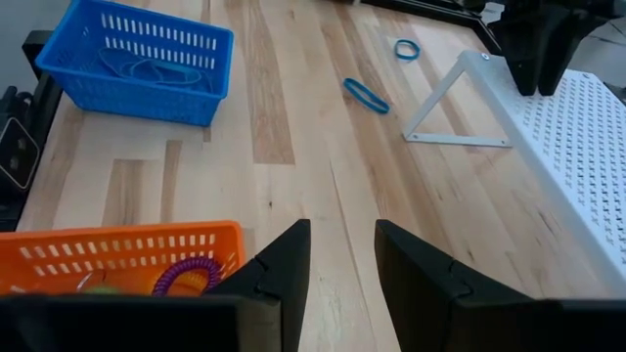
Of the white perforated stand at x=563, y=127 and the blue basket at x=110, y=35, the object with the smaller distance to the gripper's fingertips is the white perforated stand.
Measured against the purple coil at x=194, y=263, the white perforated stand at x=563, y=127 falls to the right in the image.
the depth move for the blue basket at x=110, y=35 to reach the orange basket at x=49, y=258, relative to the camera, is closer
